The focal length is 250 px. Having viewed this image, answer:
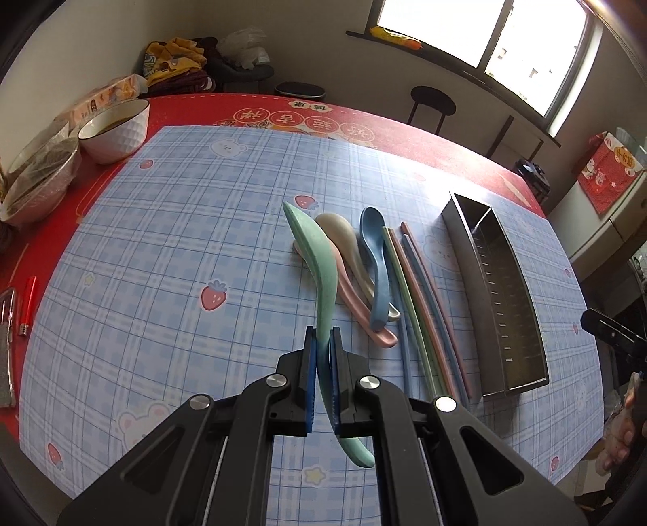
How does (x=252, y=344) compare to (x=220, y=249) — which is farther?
(x=220, y=249)

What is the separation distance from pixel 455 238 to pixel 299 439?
0.299 meters

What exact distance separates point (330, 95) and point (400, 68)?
38.9 centimetres

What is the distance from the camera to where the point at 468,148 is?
1193mm

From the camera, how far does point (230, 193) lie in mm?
284

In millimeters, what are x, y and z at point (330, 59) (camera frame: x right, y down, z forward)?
(46, -999, 877)

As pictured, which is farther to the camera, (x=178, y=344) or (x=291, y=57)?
(x=291, y=57)

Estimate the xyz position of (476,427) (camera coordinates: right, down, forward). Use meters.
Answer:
(0.042, 0.043, 0.047)

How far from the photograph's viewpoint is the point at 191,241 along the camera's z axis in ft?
0.775

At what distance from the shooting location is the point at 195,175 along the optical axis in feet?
0.961

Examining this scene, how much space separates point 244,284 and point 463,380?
23.7cm

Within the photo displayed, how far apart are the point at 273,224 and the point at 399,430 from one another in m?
0.247

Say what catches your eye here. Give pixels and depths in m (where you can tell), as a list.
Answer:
- red lighter [27, 302]
- beige spoon [344, 235]: 0.257 m
- mint green spoon [320, 259]: 0.113 m
- pink spoon [356, 308]: 0.224 m
- blue spoon [374, 251]: 0.250 m

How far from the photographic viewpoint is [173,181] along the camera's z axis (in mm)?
280

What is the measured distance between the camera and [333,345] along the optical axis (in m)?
0.103

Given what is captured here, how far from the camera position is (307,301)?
8.92 inches

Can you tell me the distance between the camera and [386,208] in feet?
1.051

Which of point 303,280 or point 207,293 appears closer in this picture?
point 207,293
